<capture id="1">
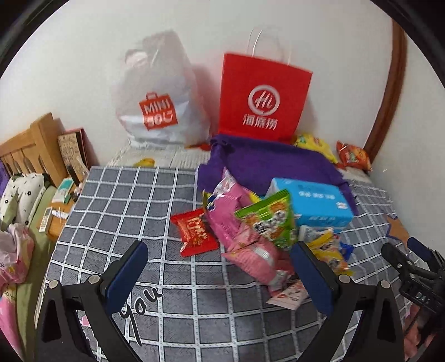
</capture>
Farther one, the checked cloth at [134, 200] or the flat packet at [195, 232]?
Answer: the checked cloth
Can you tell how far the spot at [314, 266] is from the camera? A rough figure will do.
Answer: ~0.08 m
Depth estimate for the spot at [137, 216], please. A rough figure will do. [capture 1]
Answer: ~0.27 m
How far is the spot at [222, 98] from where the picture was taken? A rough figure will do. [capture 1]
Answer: ~0.39 m
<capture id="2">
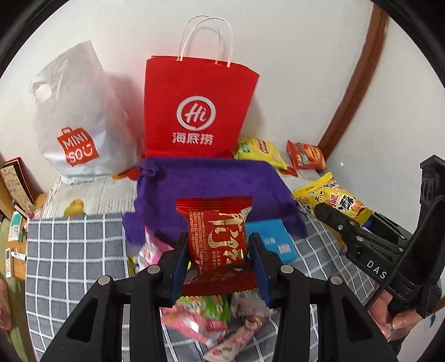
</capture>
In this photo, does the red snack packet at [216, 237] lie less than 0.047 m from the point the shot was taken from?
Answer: no
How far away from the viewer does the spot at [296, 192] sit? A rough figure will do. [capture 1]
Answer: ~0.26 m
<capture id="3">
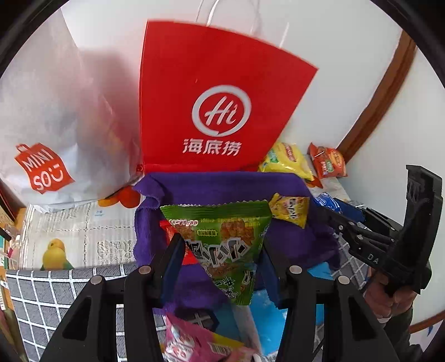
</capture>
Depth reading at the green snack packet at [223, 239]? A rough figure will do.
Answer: ~0.09 m
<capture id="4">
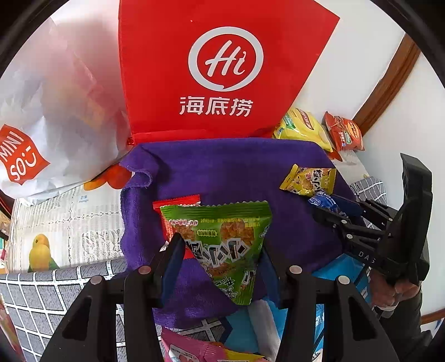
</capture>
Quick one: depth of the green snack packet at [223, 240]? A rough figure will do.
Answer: ~0.09 m
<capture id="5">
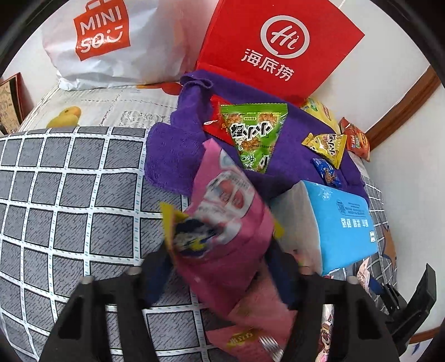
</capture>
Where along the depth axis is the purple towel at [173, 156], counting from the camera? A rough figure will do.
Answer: ~0.13 m
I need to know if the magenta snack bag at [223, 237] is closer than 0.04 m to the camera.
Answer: no
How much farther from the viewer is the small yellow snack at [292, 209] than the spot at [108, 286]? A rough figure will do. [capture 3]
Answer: ~0.23 m
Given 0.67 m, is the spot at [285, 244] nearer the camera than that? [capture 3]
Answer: yes
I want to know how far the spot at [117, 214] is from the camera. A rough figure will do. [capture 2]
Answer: ~0.29 m
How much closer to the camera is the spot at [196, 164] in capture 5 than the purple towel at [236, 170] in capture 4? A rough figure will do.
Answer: 0.13 m
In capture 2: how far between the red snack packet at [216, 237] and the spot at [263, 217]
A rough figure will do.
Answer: ~0.29 m
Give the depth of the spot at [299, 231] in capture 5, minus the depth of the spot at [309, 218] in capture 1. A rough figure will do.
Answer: -0.10 m
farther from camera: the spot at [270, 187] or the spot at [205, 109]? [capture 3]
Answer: the spot at [270, 187]
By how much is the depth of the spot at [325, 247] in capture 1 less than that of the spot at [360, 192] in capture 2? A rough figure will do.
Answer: 0.30 m
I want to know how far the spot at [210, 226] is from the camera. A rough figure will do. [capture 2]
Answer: ~0.10 m
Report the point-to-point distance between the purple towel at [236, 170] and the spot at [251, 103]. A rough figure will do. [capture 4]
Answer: ~0.10 m
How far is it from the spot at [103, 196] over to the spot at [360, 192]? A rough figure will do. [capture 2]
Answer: ~0.83 m
